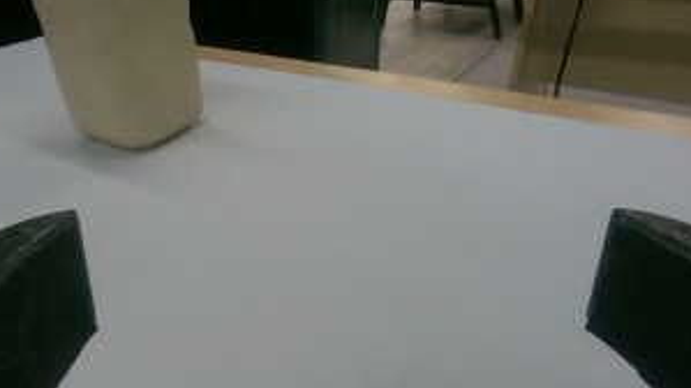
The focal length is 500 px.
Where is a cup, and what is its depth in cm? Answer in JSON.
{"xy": [112, 10], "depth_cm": 30.0}
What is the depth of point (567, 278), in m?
0.230
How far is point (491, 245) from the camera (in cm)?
25.3
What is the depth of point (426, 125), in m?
0.378
